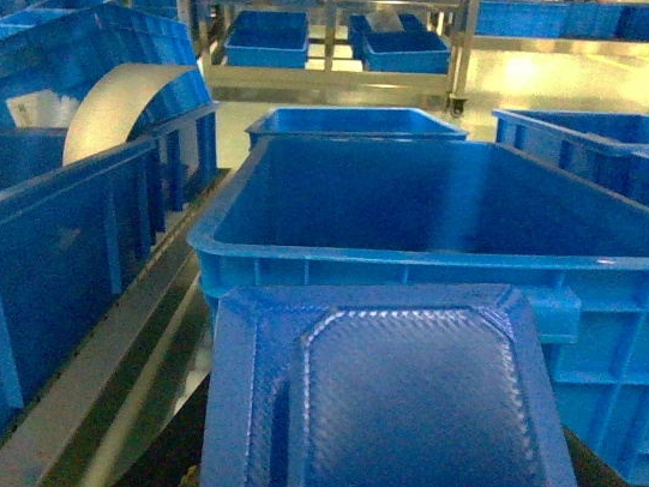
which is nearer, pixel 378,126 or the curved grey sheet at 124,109 the curved grey sheet at 124,109
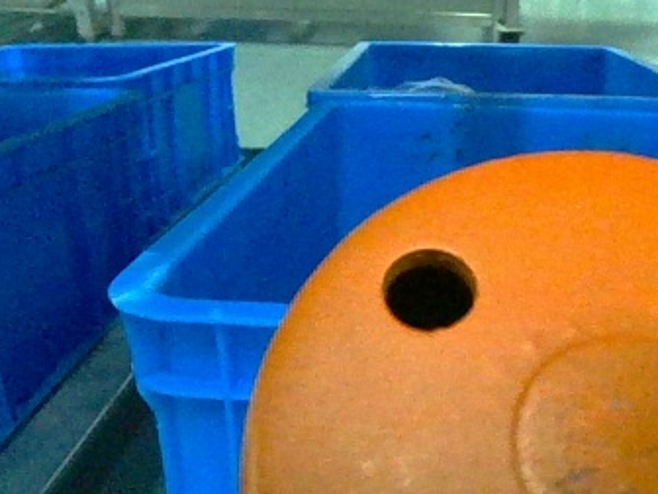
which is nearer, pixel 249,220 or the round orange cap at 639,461 the round orange cap at 639,461
